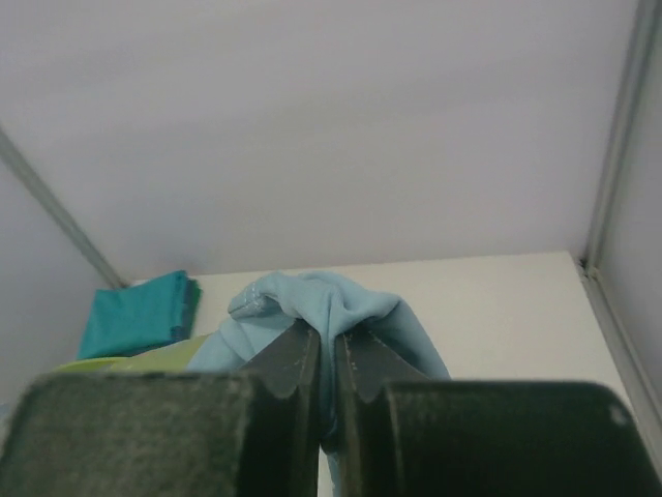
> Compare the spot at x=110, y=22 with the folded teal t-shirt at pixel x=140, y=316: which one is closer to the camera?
the spot at x=110, y=22
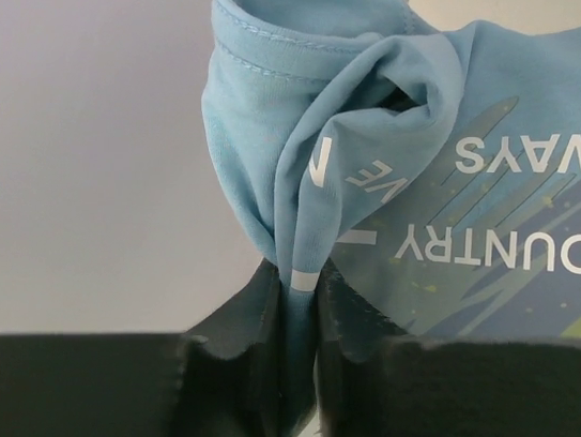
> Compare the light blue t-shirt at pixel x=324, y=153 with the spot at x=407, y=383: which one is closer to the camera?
the spot at x=407, y=383
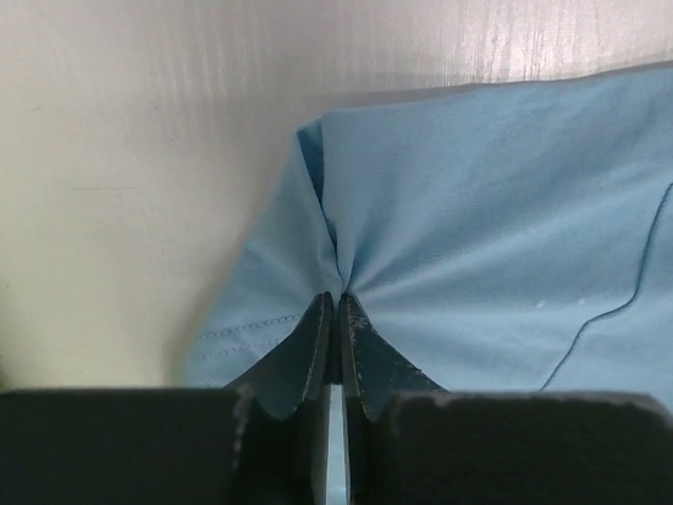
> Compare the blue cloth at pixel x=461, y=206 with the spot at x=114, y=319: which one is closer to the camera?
the blue cloth at pixel x=461, y=206
